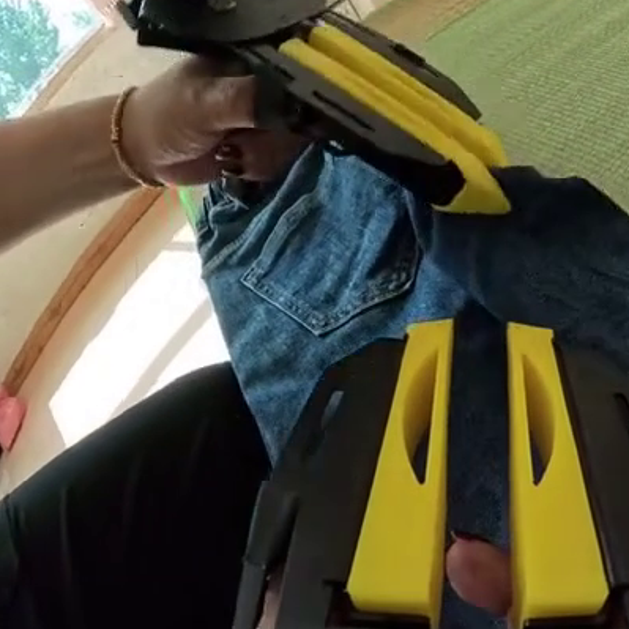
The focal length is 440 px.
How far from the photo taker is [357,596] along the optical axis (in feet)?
0.20

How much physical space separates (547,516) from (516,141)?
0.39 metres

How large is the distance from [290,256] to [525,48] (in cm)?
39.1

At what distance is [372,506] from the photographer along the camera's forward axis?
0.07 metres

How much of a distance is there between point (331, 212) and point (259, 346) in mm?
128

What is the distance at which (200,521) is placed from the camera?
0.33m

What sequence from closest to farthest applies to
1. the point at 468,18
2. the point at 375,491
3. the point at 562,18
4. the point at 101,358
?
the point at 375,491 → the point at 562,18 → the point at 468,18 → the point at 101,358

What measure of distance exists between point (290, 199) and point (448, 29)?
440mm

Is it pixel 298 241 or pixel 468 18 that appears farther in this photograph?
pixel 468 18

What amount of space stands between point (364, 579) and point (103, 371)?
8.546 ft

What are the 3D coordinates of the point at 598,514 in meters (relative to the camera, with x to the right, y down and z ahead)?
(0.045, 0.034, 0.057)

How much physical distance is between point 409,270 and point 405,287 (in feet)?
0.05

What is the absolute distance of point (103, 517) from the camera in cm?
31.6

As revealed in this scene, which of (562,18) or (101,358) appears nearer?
(562,18)

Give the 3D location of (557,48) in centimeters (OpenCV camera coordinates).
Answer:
(25.9, -32.8, 41.9)

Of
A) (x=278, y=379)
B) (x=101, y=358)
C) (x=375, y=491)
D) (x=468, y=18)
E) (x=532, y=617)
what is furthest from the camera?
(x=101, y=358)

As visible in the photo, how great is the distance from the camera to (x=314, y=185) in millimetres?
416

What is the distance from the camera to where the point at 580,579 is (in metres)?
0.05

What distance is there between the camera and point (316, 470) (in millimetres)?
81

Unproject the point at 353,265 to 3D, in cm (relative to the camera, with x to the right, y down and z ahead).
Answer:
(3.0, -3.8, 34.4)

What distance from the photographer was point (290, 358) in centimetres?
34.4

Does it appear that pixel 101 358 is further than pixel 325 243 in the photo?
Yes

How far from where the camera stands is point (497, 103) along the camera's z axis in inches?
16.45
